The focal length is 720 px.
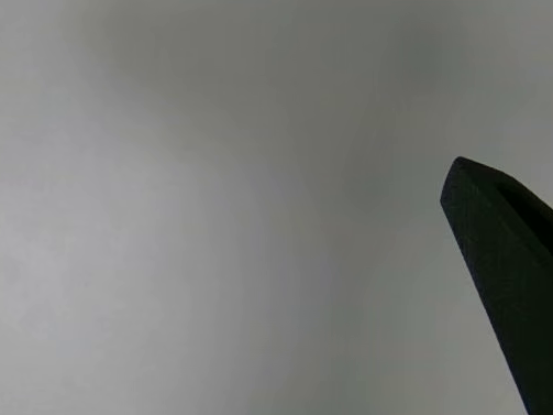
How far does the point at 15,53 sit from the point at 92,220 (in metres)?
0.072

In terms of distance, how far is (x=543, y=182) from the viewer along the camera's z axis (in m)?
0.309

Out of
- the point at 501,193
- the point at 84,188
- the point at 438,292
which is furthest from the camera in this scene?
the point at 438,292

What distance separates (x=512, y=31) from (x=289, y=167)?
97 mm

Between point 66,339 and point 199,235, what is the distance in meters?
0.070

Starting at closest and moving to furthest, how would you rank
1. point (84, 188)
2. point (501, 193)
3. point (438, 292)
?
point (501, 193), point (84, 188), point (438, 292)

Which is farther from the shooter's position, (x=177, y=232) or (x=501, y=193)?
(x=177, y=232)

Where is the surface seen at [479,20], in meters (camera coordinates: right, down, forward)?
(0.074, -0.071, 0.295)

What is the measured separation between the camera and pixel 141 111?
0.277 m

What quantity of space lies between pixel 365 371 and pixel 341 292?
0.035 meters

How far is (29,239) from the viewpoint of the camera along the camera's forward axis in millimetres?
276

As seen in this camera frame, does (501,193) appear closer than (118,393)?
Yes

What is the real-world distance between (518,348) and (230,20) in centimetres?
19.6

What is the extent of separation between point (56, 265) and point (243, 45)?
114 millimetres

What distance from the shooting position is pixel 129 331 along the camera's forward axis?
0.947 feet

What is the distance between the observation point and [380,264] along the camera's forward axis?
0.302 metres

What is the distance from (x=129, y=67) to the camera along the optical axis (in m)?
0.273

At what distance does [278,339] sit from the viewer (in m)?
0.300

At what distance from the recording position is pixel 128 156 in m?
0.278

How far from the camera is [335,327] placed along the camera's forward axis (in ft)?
0.995

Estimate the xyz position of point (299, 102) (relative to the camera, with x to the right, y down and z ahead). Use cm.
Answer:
(0.7, -4.0, 28.7)

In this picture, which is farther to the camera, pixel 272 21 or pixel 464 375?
pixel 464 375

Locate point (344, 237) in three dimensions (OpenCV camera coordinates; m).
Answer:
(0.025, 0.012, 0.298)
